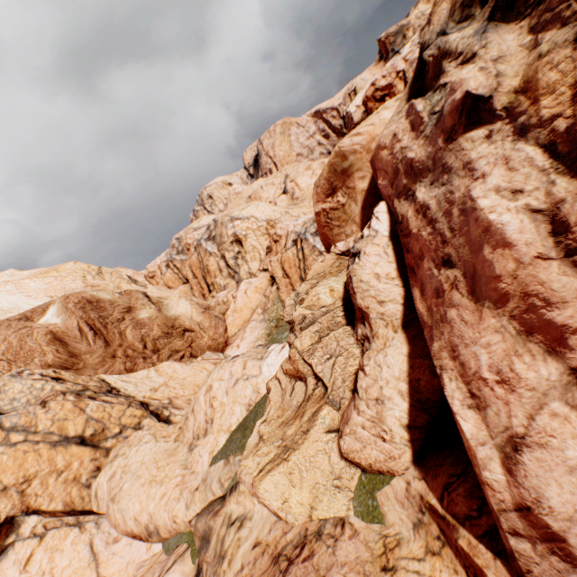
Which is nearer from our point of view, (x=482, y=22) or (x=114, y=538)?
(x=482, y=22)

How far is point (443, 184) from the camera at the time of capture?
14.6 feet

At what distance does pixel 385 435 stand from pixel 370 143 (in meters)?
6.88

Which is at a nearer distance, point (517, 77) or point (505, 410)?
point (505, 410)

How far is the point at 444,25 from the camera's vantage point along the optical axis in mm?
5344

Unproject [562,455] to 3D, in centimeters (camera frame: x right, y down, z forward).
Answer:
(244, 149, 258)

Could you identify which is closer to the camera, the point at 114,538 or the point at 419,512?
the point at 419,512

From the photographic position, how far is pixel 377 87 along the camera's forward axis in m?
55.0

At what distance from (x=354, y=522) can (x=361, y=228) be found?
689cm

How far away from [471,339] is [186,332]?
25544 mm

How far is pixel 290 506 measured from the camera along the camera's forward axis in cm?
643

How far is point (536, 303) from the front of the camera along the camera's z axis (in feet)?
9.57

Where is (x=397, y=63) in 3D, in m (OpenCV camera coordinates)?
(19.52, -40.42, 51.84)

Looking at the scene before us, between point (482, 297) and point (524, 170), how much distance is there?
1.46 m

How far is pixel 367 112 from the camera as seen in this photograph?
62.1m

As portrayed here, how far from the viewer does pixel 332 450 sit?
6180mm

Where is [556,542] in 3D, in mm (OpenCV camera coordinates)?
(2468, 2335, 2654)

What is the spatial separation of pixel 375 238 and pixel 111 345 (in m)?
21.0

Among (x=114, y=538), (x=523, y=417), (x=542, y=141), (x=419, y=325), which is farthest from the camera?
(x=114, y=538)

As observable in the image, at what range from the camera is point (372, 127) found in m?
7.48

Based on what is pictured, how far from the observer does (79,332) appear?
63.7 ft

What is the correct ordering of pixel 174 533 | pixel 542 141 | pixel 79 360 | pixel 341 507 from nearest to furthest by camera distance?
pixel 542 141
pixel 341 507
pixel 174 533
pixel 79 360

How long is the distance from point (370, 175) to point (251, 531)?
31.4ft
